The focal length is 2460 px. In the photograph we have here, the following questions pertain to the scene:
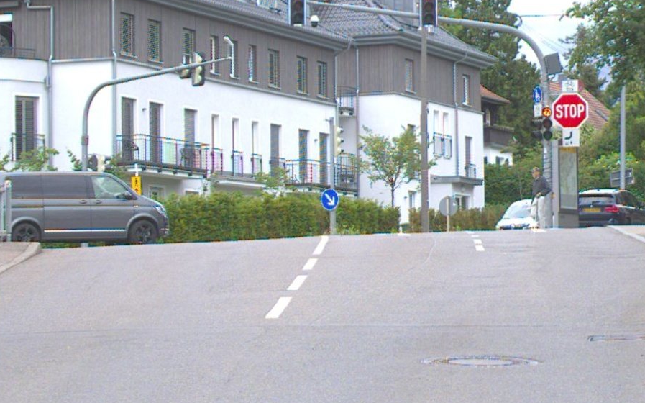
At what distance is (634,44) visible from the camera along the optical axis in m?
71.9

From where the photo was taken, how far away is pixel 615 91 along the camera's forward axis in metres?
60.5

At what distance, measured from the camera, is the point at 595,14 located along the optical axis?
71677 mm

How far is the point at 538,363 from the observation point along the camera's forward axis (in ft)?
57.8

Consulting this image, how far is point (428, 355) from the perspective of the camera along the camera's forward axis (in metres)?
18.3
